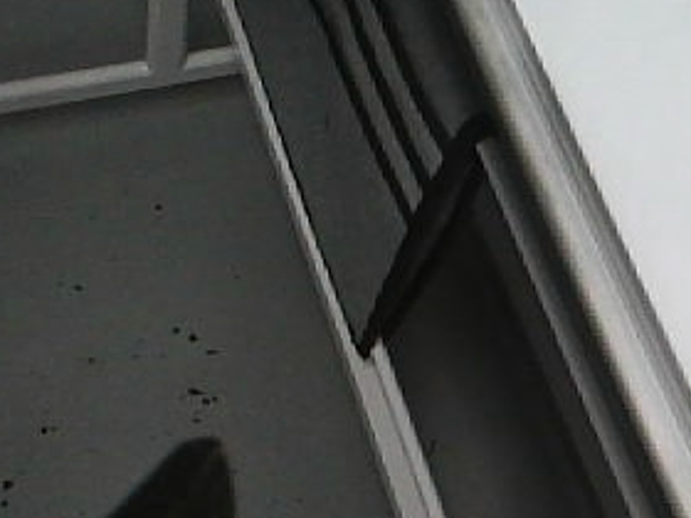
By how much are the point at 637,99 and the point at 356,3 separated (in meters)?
0.261

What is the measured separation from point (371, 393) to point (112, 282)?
0.537m

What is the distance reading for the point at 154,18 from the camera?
45.58 inches

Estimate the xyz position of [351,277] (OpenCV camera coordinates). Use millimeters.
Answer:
(4, 11, 741)

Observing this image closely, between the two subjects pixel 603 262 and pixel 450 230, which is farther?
pixel 450 230

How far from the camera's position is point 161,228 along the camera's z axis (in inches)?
49.90

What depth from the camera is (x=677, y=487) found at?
0.353m

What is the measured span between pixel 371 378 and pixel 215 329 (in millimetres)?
490

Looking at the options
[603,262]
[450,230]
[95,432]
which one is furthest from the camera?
[95,432]

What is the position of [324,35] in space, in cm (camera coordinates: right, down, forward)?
(-1.2, -12.3, 66.4)

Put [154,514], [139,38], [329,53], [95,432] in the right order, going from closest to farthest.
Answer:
1. [154,514]
2. [329,53]
3. [95,432]
4. [139,38]

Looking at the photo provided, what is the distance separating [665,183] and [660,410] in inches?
2.73

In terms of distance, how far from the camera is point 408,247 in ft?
2.081

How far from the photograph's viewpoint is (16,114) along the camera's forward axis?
1.295m

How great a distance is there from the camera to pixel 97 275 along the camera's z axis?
48.78 inches

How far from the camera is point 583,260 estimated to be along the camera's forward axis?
379mm

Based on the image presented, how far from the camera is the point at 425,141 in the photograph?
0.567 meters

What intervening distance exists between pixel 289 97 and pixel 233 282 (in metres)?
0.503

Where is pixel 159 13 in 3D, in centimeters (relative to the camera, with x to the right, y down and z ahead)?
(-17.2, -22.9, 114.6)

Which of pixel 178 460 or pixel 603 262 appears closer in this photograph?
pixel 178 460

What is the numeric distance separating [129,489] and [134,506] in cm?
108.8

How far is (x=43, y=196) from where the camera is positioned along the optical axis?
126.5cm

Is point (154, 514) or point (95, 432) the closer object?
point (154, 514)
